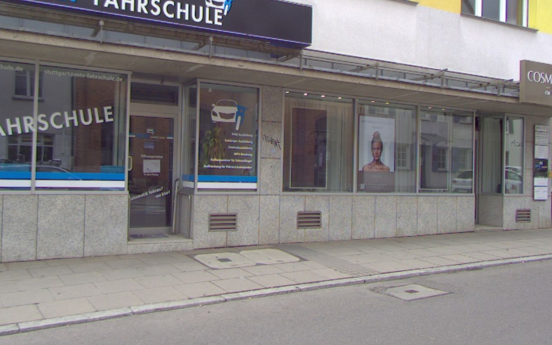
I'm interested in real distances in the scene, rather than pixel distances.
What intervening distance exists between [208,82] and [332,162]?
319 centimetres

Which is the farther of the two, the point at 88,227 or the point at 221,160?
the point at 221,160

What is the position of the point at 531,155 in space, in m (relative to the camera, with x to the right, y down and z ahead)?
(6.02, -0.40, 12.07)

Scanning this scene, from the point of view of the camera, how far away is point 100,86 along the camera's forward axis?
981 centimetres

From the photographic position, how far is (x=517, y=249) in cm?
877

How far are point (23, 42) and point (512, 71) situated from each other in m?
10.3

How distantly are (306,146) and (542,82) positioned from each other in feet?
46.7

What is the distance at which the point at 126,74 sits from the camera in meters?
7.08

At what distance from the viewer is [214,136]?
7817mm

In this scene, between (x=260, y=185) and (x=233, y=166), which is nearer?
(x=260, y=185)

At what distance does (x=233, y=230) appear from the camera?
7.95 metres

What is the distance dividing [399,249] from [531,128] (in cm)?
604

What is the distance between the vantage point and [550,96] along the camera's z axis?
1026 cm

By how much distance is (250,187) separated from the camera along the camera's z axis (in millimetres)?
8134

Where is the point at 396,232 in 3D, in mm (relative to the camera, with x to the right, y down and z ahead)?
(2362, 1139, 9810)

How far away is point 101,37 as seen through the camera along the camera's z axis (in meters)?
6.70

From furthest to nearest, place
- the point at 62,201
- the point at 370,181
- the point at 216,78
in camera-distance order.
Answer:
the point at 370,181 → the point at 216,78 → the point at 62,201

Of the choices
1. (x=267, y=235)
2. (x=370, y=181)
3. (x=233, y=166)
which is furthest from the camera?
(x=370, y=181)

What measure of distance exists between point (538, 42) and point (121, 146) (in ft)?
33.4

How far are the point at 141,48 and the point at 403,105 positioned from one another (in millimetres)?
6687

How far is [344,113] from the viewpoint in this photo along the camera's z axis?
10.0m

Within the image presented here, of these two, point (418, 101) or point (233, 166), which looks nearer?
point (233, 166)

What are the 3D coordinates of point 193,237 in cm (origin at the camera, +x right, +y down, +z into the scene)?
(-133, 100, 751)
